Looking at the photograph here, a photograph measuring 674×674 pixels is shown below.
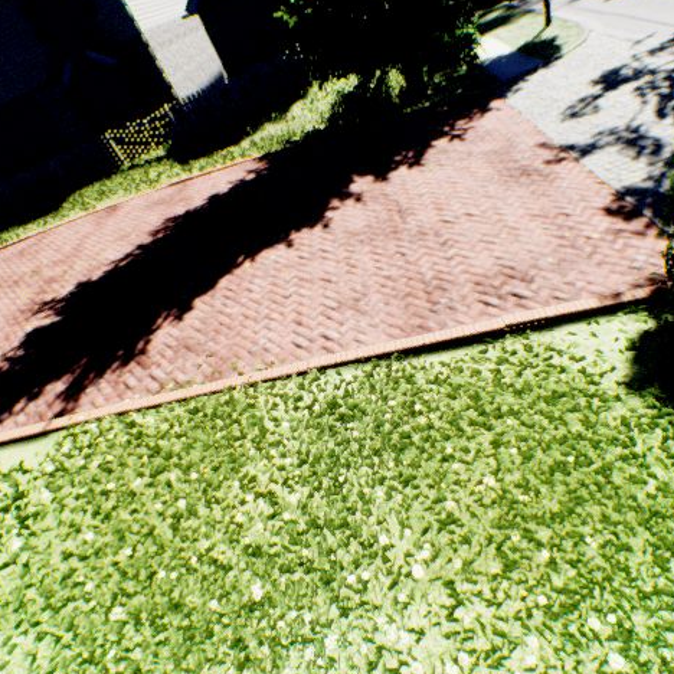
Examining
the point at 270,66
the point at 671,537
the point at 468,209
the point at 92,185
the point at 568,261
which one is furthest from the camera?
the point at 92,185

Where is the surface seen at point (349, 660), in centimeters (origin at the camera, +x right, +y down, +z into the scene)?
(9, 238, 344)

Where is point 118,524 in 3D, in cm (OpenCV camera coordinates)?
(-230, 198, 490)

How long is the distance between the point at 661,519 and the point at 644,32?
13.7 meters

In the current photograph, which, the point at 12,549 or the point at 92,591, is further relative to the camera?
the point at 12,549

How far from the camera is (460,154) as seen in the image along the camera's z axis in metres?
10.2

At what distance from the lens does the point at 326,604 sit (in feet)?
12.2

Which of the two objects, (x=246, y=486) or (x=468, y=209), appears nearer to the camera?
(x=246, y=486)

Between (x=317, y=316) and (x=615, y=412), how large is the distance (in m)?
3.99

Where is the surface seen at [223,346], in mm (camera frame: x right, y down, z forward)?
(-1699, 132, 6920)

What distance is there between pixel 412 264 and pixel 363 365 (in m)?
2.25

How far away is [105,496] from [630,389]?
224 inches

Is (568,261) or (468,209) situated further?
(468,209)

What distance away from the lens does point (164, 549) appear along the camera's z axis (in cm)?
452

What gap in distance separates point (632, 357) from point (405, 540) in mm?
3140

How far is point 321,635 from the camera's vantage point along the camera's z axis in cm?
352

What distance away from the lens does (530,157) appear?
30.0 ft

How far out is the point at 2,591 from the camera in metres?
4.56

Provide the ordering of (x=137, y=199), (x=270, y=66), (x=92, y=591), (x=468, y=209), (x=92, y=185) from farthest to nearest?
(x=92, y=185) > (x=270, y=66) > (x=137, y=199) > (x=468, y=209) > (x=92, y=591)

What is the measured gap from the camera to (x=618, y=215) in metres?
6.92

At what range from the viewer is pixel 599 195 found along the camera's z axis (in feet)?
24.5

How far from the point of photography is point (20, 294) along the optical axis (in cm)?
1114

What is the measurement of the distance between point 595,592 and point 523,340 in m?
2.89
